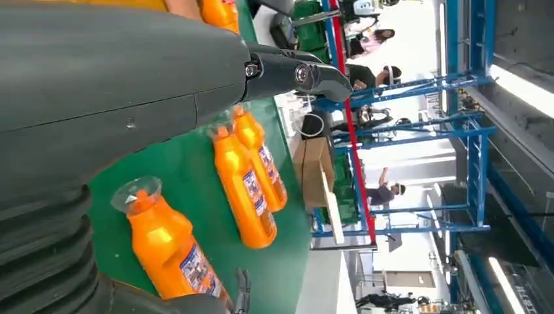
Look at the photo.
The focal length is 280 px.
Q: Is point (157, 175) located more distant from the camera compared to point (115, 189)?
A: Yes.
Q: What's the depth to point (127, 229)? Measure in cm. Use a full sentence.
A: The picture puts point (127, 229) at a depth of 38.8 cm.
Q: In the actual world, point (127, 229) is how far from point (136, 247)? Measure in cm. Use a full sentence.
A: The direct distance between point (127, 229) and point (136, 247) works out to 4.0 cm.
